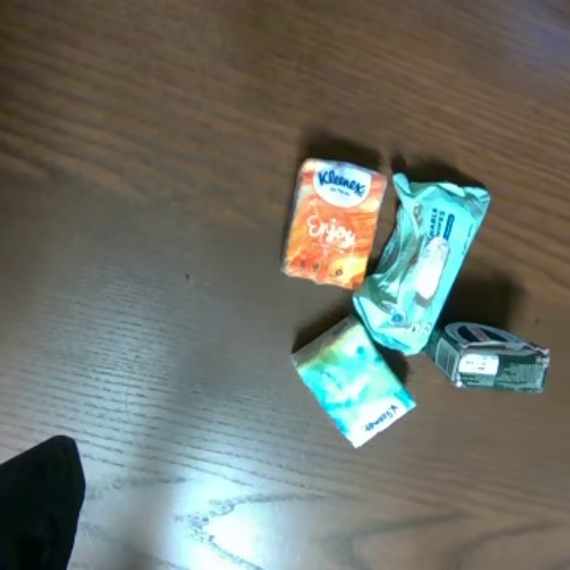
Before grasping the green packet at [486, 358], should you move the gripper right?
yes
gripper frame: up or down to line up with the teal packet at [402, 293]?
To aim directly at the teal packet at [402, 293], the end effector must shift, in its own frame, down.
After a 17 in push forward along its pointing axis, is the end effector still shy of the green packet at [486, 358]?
no
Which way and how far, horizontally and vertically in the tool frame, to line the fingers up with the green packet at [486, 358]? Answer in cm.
It's 9.9 cm to the right and 10.6 cm down.
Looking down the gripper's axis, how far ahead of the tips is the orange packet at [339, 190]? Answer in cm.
I'd say 23.6 cm.
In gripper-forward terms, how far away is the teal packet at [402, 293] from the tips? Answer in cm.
22.3 cm ahead.
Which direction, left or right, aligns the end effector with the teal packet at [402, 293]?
That's right.
